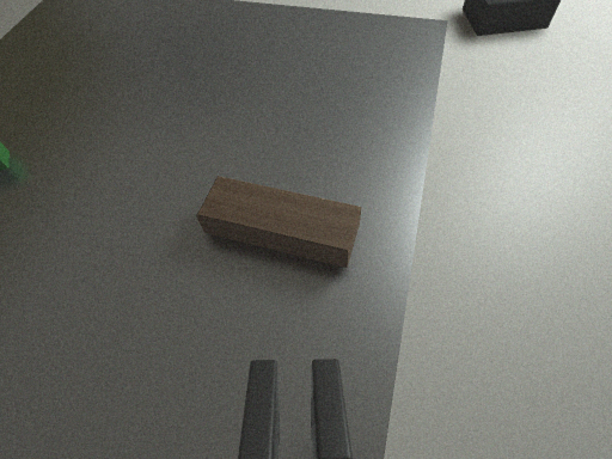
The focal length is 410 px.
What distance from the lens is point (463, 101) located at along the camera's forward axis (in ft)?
1.071

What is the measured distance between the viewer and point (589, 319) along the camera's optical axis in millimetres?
227

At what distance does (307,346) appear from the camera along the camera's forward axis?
0.746 ft

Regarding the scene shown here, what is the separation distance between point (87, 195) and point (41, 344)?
0.109 meters

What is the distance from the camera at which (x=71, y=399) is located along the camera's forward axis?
219 mm

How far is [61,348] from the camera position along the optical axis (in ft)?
0.768

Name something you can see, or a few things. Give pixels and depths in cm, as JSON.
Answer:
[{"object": "block", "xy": [281, 220], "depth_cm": 24.7}, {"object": "box", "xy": [508, 14], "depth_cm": 35.5}]

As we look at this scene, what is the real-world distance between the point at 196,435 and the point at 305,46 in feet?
1.073

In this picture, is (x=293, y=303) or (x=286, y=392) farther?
(x=293, y=303)

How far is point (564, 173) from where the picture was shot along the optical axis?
282 millimetres

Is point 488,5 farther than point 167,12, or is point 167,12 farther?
point 167,12

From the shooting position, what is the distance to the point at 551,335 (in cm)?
22.4

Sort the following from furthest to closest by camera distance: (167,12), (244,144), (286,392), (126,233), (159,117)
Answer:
(167,12)
(159,117)
(244,144)
(126,233)
(286,392)

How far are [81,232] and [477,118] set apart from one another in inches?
11.86

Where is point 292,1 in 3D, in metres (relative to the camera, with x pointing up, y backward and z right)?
(0.234, -0.418, -0.014)

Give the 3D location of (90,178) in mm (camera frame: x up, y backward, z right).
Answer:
(38, -303, -161)

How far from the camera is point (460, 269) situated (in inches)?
9.76

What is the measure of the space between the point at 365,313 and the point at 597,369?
12.3cm
